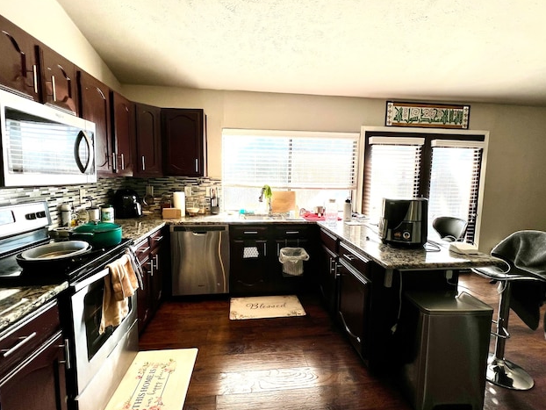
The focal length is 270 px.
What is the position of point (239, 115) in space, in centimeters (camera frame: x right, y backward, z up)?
(-43, -344, 114)

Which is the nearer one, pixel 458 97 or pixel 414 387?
pixel 414 387

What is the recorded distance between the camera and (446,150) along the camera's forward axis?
3.76 meters

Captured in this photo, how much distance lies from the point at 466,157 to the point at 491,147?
14.2 inches

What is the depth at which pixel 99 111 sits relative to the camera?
223 cm

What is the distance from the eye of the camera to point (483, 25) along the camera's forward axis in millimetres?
2047

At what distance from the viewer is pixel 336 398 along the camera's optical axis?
168 centimetres

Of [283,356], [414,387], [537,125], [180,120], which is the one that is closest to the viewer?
[414,387]

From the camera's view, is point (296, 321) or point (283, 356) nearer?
point (283, 356)

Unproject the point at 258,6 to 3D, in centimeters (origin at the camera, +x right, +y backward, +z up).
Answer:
(-10, -192, 141)

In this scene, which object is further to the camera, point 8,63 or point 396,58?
point 396,58

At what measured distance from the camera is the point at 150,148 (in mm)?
2978

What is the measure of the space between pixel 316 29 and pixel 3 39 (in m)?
1.93

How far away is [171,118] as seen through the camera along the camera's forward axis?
3070mm

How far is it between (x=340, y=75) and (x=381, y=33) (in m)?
0.75

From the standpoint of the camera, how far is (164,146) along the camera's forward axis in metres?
3.11

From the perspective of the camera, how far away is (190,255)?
2.91 meters

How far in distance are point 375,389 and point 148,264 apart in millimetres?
2003

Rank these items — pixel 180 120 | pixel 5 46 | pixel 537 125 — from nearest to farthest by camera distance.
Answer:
pixel 5 46 < pixel 180 120 < pixel 537 125

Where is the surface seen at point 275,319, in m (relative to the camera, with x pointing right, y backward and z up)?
(0.02, -2.59, -1.09)

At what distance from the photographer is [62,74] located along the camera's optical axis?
1.77 m

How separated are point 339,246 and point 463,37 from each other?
2.00 metres

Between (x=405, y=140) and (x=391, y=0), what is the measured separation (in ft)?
7.04
